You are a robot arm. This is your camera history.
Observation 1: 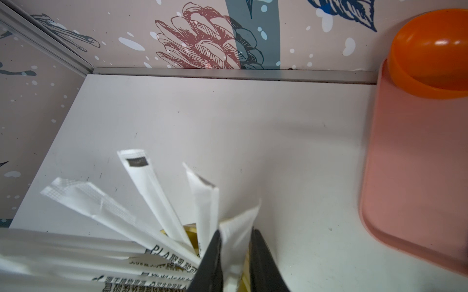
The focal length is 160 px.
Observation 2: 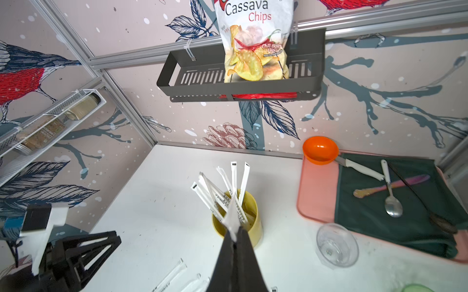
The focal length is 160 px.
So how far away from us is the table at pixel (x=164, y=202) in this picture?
around 64.4 centimeters

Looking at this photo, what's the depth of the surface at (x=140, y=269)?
around 50.7 centimeters

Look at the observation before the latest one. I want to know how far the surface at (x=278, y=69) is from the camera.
around 34.9 centimeters

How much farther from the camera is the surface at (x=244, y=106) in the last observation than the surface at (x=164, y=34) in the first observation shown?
26.9 centimeters

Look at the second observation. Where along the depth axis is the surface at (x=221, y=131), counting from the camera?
around 75.0 centimeters

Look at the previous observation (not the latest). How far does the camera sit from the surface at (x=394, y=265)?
around 19.6 centimeters

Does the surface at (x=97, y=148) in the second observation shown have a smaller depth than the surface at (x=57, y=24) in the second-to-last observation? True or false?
false

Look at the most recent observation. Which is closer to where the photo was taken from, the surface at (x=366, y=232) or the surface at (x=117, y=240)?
the surface at (x=117, y=240)

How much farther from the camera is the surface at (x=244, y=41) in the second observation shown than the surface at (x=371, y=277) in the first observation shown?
12.9 centimeters

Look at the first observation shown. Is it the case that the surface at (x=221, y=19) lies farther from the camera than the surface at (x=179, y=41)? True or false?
false

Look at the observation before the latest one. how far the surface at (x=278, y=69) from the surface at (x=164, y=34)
around 25.7 centimeters

